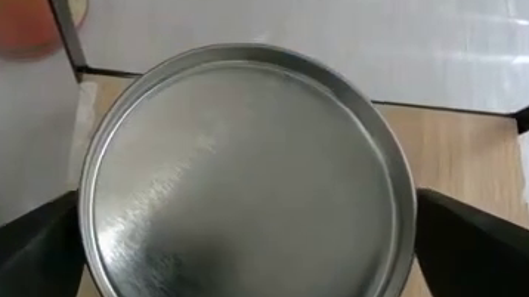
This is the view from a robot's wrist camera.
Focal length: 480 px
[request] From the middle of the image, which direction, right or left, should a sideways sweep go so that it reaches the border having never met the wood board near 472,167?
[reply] left
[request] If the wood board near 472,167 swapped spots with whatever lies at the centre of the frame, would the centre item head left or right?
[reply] right
